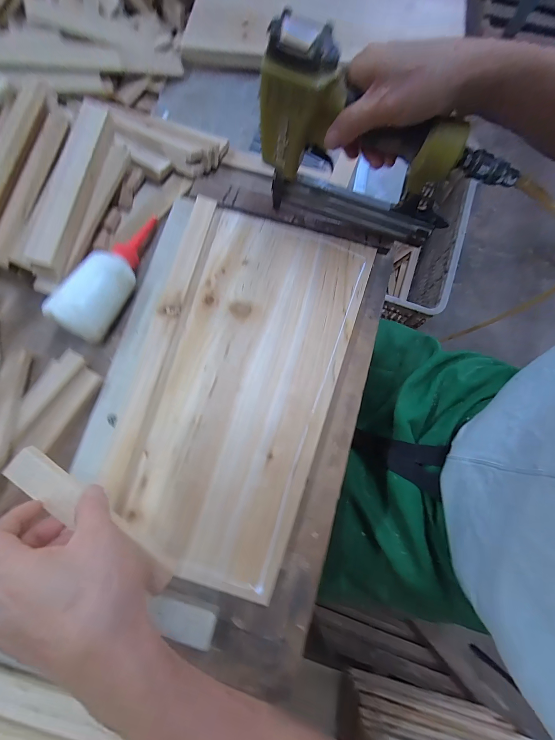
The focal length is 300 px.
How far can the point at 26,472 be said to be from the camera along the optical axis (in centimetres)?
24.0

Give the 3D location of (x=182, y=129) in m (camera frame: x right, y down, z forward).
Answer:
(-0.133, -0.336, 0.422)

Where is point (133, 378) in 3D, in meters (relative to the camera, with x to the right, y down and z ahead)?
(-0.165, 0.010, 0.346)

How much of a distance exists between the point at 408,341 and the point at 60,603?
49.9 cm

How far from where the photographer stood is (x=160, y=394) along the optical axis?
34.5 cm

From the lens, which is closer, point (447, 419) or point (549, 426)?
point (549, 426)

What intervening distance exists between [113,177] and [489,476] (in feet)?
1.796

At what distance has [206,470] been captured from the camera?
0.329m

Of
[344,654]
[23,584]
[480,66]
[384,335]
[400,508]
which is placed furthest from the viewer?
[344,654]

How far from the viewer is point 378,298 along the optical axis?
0.391 meters

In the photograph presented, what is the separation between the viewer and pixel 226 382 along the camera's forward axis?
0.353 metres

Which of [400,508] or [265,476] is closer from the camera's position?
[265,476]

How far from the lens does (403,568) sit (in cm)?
35.6

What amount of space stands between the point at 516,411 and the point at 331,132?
12.42 inches

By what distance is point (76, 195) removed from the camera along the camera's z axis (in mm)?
346

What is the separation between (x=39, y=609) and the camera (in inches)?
6.62

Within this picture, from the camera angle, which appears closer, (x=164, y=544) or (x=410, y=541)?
(x=164, y=544)

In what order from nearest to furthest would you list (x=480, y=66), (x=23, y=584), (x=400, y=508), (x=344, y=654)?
(x=23, y=584), (x=480, y=66), (x=400, y=508), (x=344, y=654)

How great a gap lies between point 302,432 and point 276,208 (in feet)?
0.948

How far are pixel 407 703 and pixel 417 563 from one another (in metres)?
0.295

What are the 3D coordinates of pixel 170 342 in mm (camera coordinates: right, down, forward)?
(-127, -32, 356)

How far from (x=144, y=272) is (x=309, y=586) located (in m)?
0.409

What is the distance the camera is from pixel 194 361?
35.5 cm
